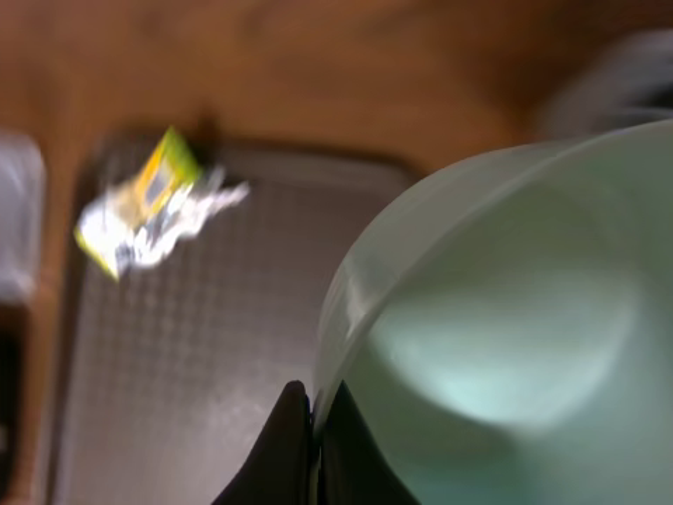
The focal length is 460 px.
Tell me which of the surface at x=295, y=431 and the brown tray at x=225, y=349 is more distant from the lens. Reply in plain English.

the brown tray at x=225, y=349

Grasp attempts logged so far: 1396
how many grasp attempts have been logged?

1396 grasp attempts have been logged so far.

Checking: how far is the surface at x=98, y=309 from my camera right now in m? Reply in plain English.

Depth: 0.39 m.

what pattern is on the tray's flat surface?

a faint grid

How far do you reckon the surface at x=269, y=164 is from the brown tray at x=225, y=349 in m? Reply in plain English.

I'd say 0.16 m.

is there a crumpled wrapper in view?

yes, near the tray's corner

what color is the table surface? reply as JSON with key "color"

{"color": "brown"}

